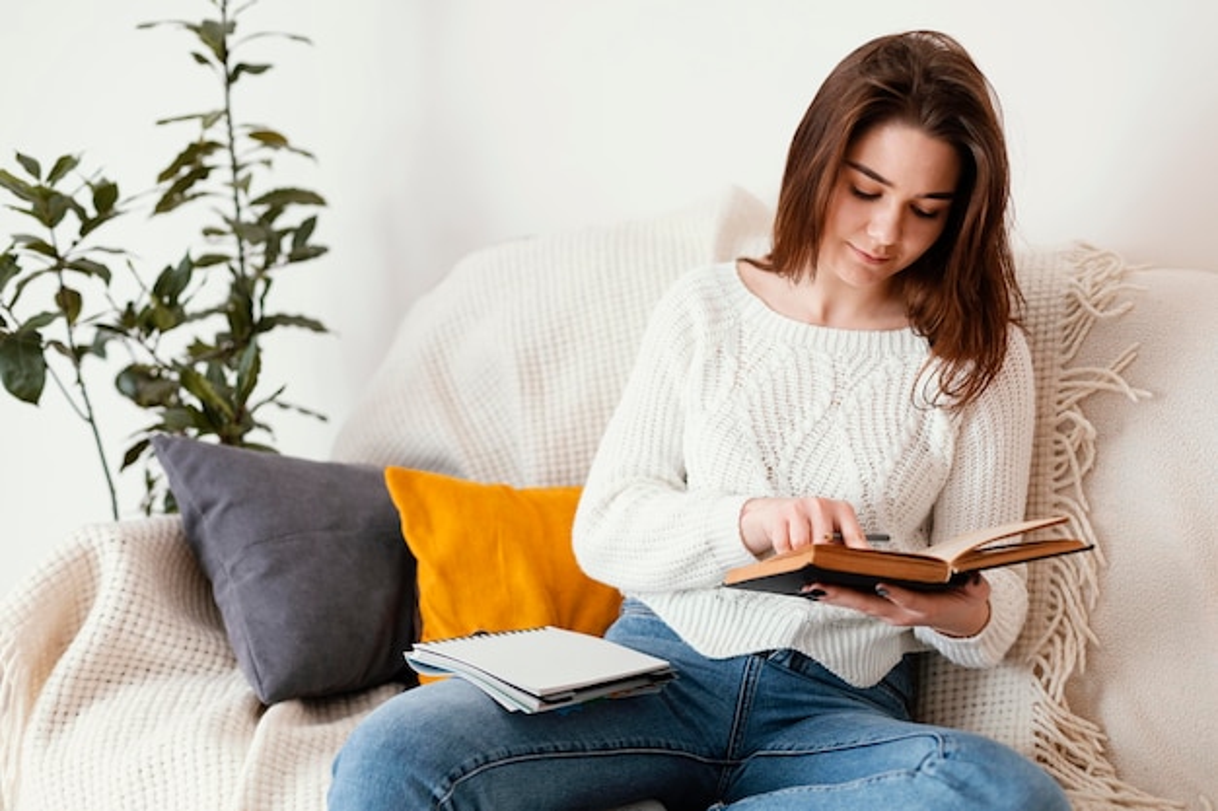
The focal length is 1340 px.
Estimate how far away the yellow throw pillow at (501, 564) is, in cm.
162.3
